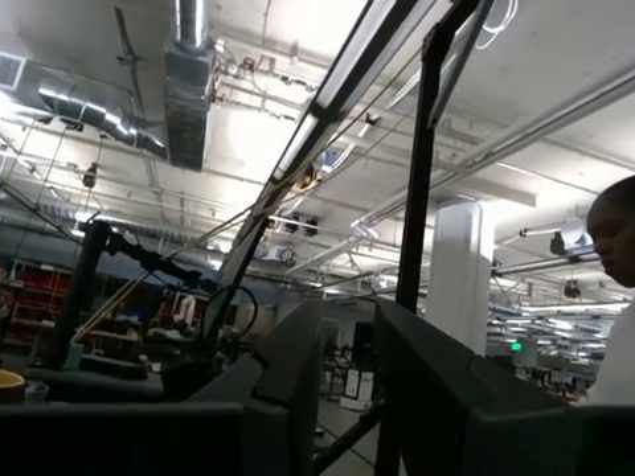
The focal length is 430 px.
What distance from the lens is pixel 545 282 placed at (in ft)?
17.623

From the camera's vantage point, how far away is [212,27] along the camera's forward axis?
8.816 ft

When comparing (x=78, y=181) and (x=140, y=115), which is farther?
(x=78, y=181)

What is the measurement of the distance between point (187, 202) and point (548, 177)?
4.020m

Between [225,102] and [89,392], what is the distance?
273.6cm

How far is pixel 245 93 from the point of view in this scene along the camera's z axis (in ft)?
10.602

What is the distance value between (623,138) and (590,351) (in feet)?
10.376

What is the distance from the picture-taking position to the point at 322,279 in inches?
211.67

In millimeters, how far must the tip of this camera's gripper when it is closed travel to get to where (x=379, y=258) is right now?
5321

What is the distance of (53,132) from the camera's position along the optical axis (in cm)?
440.4

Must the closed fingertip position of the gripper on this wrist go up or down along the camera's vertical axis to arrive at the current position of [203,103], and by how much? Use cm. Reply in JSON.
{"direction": "up", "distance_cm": 99.5}

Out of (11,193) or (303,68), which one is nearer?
(303,68)

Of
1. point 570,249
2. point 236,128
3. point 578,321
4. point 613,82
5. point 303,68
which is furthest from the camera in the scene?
point 578,321

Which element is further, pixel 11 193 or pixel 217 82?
pixel 11 193

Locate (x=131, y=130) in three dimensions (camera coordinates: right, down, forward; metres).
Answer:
(-1.607, -0.930, 3.663)

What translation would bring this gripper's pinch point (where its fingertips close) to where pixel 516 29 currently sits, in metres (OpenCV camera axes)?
(1.114, -1.197, 2.319)

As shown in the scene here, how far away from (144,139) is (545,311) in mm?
4955

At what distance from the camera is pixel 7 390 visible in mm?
298

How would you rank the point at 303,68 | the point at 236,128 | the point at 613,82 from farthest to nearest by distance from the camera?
the point at 236,128 → the point at 303,68 → the point at 613,82

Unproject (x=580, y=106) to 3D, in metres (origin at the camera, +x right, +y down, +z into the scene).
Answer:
(1.606, -0.806, 2.635)

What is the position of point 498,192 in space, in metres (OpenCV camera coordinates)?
(1.675, -0.424, 4.005)

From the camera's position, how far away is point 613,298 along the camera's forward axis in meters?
5.151

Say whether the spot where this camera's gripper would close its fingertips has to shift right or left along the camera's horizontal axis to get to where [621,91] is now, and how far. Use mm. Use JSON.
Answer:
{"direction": "right", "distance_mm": 1718}

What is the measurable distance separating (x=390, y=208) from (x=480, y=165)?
1.280m

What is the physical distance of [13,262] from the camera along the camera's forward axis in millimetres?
4795

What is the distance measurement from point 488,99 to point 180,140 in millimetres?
2487

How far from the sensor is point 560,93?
9.170ft
